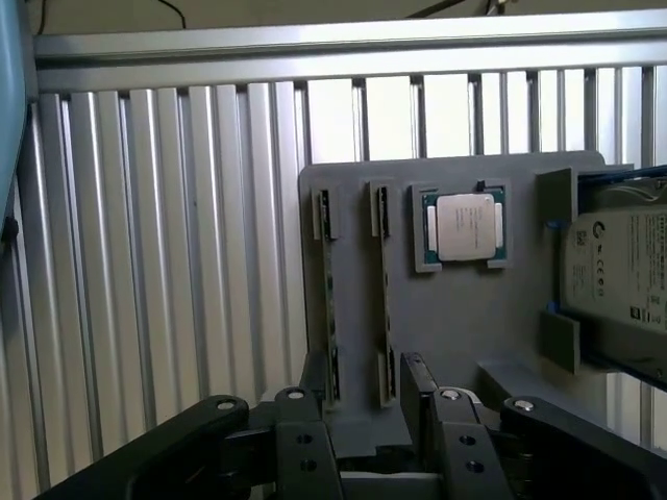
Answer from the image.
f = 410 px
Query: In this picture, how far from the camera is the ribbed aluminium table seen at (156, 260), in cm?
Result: 28.5 cm or so.
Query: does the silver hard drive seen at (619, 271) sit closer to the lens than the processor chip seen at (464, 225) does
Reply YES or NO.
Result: YES
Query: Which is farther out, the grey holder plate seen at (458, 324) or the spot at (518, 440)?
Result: the grey holder plate seen at (458, 324)
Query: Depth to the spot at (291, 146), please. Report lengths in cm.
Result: About 28.2 cm.
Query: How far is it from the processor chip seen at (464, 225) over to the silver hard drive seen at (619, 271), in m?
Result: Looks like 0.088 m.
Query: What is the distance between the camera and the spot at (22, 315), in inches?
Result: Roughly 11.3 in from the viewpoint.
